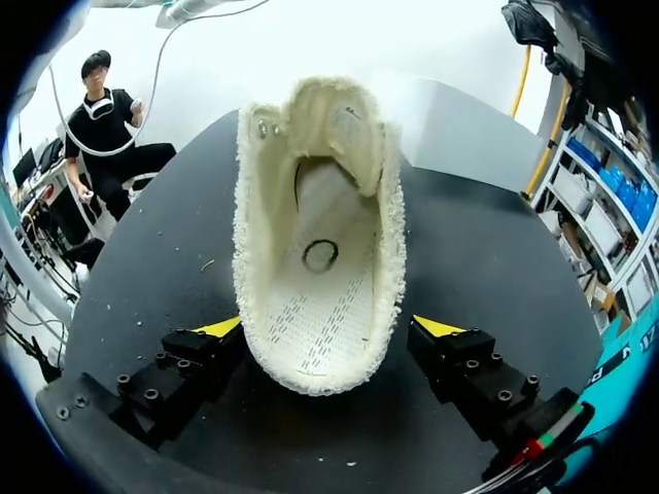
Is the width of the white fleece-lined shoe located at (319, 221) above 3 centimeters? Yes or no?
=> Yes.
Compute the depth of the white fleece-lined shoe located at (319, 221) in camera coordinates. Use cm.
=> 17.1 centimeters.
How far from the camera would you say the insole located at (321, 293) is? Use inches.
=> 5.0 inches.
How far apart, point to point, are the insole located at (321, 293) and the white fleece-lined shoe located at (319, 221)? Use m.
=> 0.065 meters.
